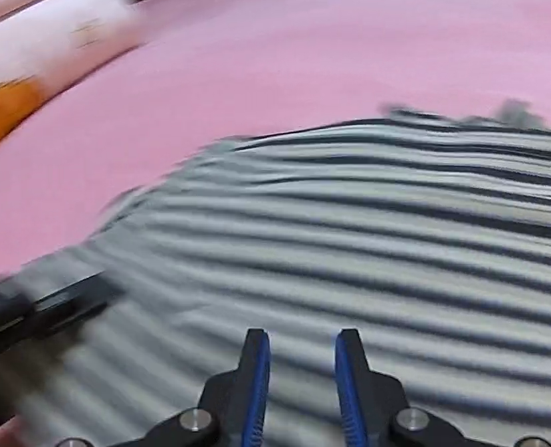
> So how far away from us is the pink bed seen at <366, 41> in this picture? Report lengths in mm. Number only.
510
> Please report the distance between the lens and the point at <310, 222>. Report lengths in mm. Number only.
241
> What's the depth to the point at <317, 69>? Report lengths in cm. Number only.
46.8
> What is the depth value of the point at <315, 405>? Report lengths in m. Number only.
0.159
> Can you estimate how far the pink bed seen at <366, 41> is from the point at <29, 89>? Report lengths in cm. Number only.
66.8
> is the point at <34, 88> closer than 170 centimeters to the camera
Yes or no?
yes
